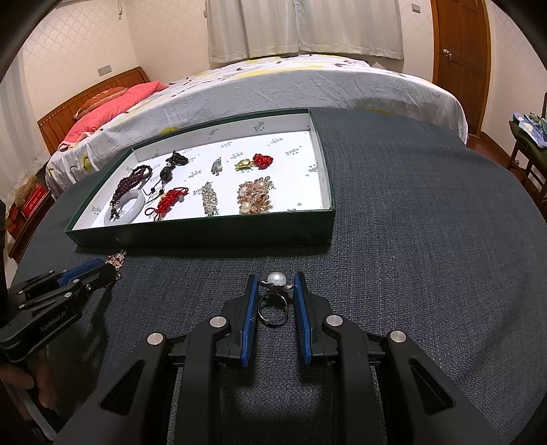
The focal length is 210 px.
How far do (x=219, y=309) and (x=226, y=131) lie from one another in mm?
260

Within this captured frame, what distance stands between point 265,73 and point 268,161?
1.129 feet

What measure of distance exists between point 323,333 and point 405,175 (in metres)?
0.200

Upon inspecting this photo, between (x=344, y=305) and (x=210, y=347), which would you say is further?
(x=344, y=305)

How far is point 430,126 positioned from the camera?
318 mm

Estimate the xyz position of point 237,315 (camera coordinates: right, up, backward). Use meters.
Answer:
(-0.017, -0.036, -0.083)

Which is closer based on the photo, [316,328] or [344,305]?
[316,328]

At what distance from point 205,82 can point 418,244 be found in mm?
870

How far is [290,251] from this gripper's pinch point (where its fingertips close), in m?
0.032

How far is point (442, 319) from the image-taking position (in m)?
0.096

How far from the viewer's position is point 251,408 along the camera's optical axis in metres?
0.085

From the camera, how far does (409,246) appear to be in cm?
13.8

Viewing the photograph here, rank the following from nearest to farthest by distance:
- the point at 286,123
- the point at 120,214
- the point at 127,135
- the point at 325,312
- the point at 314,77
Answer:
the point at 325,312 < the point at 120,214 < the point at 286,123 < the point at 314,77 < the point at 127,135

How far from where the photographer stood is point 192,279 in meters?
0.148

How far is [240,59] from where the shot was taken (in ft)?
4.413

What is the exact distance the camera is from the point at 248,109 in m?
0.447

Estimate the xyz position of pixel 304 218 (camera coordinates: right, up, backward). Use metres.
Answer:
(0.017, 0.007, -0.132)

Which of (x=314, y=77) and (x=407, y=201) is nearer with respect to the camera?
(x=407, y=201)

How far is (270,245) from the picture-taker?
0.515 feet

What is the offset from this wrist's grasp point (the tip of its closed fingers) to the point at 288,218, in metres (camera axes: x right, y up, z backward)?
(0.006, 0.043, -0.003)

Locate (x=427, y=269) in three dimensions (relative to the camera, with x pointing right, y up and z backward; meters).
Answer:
(0.110, -0.029, -0.122)

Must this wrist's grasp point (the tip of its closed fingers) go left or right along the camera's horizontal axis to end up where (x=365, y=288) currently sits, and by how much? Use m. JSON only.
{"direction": "right", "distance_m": 0.057}

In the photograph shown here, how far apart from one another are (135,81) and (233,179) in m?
2.302

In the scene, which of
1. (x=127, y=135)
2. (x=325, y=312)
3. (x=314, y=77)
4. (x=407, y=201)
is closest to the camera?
(x=325, y=312)

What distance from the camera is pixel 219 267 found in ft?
0.496

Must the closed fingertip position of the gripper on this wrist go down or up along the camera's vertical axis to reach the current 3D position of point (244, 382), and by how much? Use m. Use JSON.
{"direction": "down", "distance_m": 0.051}

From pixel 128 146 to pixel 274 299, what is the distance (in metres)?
0.717
